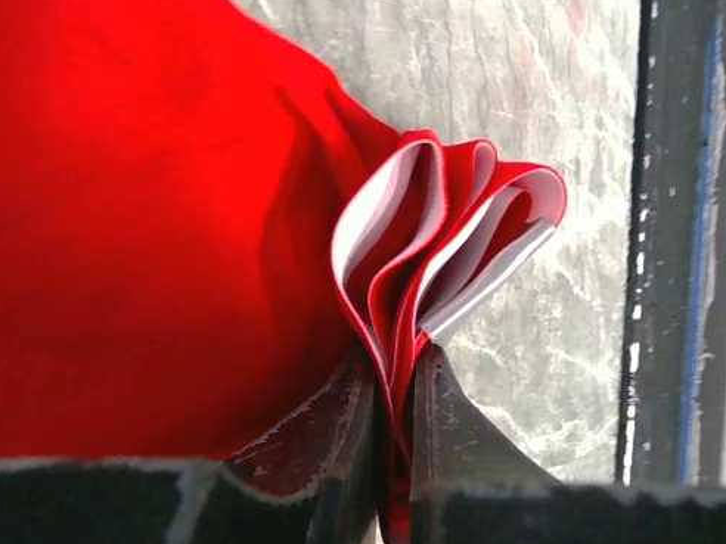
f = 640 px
### Report the depth value at point [120, 100]. (Unit: cm) Roughly is fine. Answer in a sentence.
The estimated depth of point [120, 100] from the camera is 11 centimeters.

### Do you think point [568, 347] or point [223, 182] is closer to the camera? Answer in a sentence.
Measured from the camera, the closer of point [568, 347] and point [223, 182] is point [223, 182].

### In three-dimensional space, how far apart are point [46, 298] and point [530, 208] in cm? Roughly is fine. Answer in a sentence.
Measured point to point, point [46, 298] and point [530, 208] are 9 centimeters apart.

### What's the range from the camera to point [46, 298] in cm? Roughly is fine. Answer in a sentence.
Along the camera's viewing axis, point [46, 298] is 11 centimeters out.

### Estimate depth: point [58, 5]. (Unit: cm) Roughly is fine. Answer in a sentence.
The camera's distance to point [58, 5] comes out to 10 centimeters.

### Where along the depth axis is point [530, 208], counting from the camera in cm? Roughly is fine. Answer in a sentence.
The camera's distance to point [530, 208] comes out to 14 centimeters.

### Less than 7.3 centimeters from the camera: is that where point [211, 167] is? Reply YES or NO.
NO

